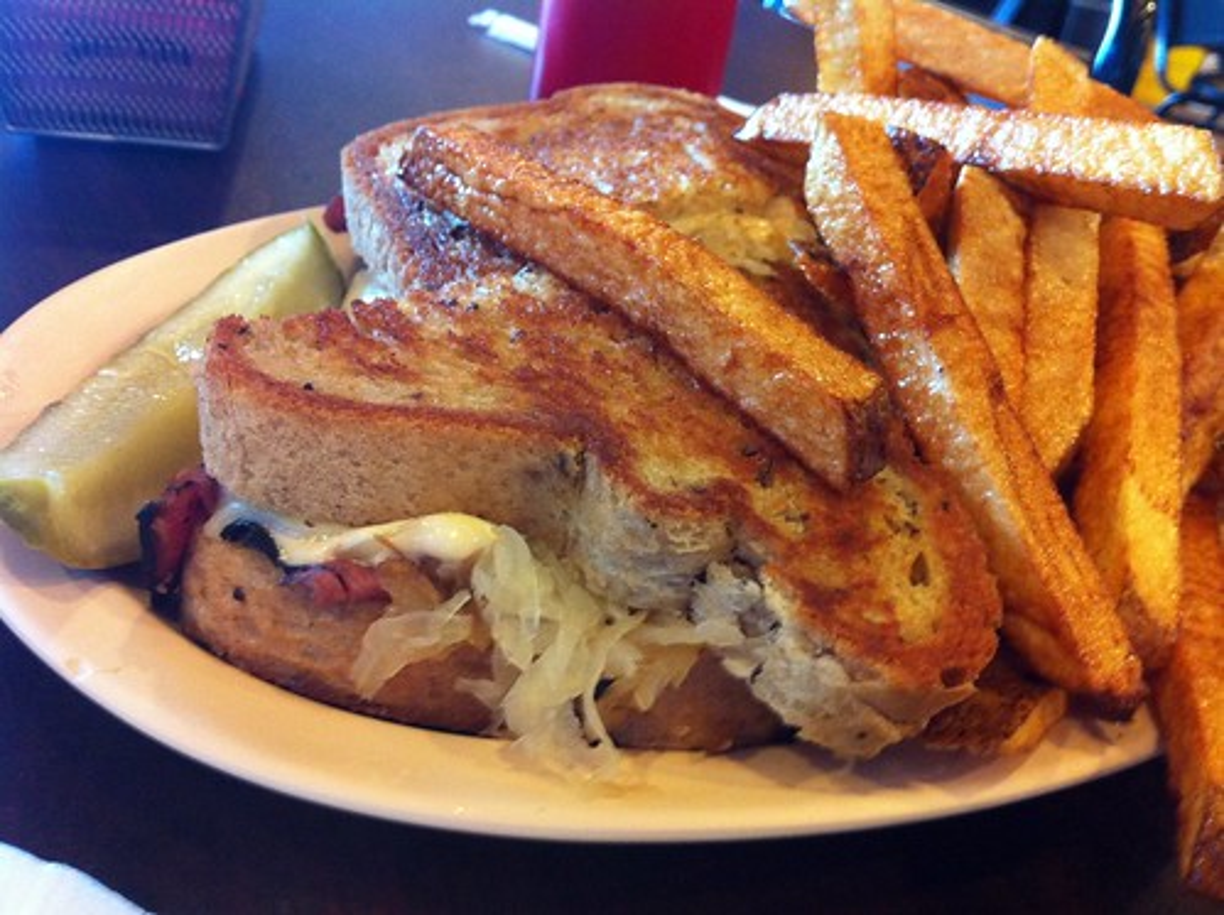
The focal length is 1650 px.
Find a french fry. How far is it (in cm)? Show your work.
Position in the image: (967, 415)
Edges: (820, 116), (1114, 715)
Size in pixels = sqrt((1114 - 820)^2 + (715 - 116)^2) = 667 px
Physical size ≈ 10.3 cm
Distance from the camera = focal length * physical size / size in pixels = 1650 * 10.3 / 667 = 25.5 cm
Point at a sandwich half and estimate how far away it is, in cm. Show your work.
Position in the image: (565, 484)
Edges: (204, 366), (992, 631)
Size in pixels = sqrt((992 - 204)^2 + (631 - 366)^2) = 831 px
Physical size ≈ 12.3 cm
Distance from the camera = focal length * physical size / size in pixels = 1650 * 12.3 / 831 = 24.4 cm
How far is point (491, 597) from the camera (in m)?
0.241
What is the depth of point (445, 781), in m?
0.229
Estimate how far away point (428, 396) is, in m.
0.248
